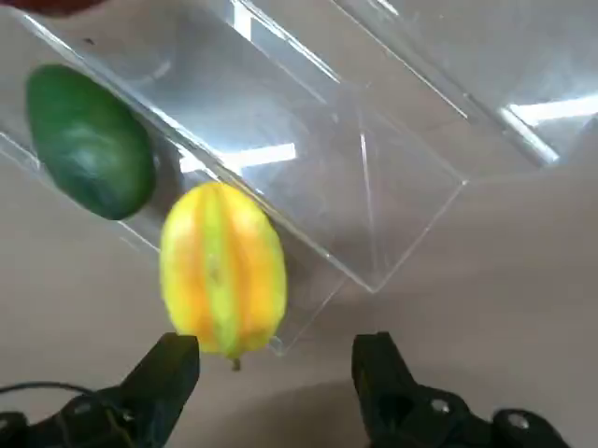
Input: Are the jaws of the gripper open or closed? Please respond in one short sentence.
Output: The jaws of the gripper are open.
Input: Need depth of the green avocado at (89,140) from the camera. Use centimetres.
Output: 19
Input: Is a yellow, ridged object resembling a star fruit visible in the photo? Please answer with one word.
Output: Yes
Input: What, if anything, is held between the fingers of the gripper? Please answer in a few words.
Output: Nothing is held.
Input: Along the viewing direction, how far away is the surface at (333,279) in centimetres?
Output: 29
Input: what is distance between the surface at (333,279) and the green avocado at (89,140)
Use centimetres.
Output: 19
